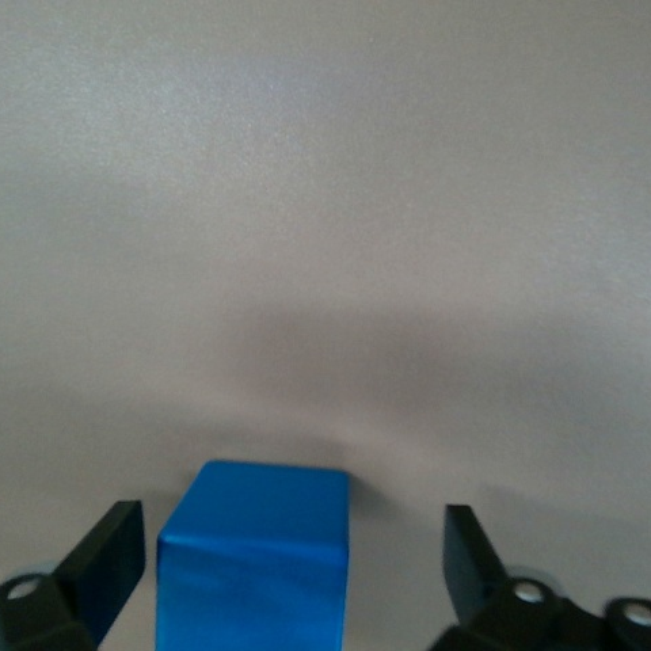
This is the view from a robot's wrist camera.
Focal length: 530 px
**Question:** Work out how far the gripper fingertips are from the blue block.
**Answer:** 3.3 centimeters

